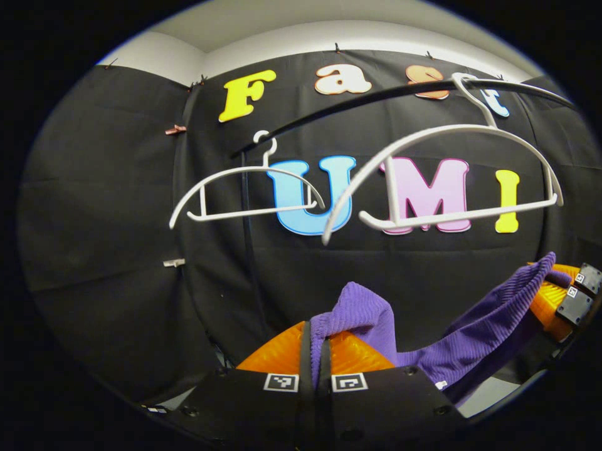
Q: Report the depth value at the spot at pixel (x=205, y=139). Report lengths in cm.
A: 80.4
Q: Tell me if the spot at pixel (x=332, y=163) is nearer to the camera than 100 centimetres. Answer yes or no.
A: yes
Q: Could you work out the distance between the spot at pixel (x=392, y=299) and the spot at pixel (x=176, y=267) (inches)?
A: 39.1
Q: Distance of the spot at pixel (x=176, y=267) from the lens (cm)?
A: 83.8
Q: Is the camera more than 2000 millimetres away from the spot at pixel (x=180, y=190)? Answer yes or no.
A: no
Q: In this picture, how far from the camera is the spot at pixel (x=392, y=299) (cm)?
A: 68.2
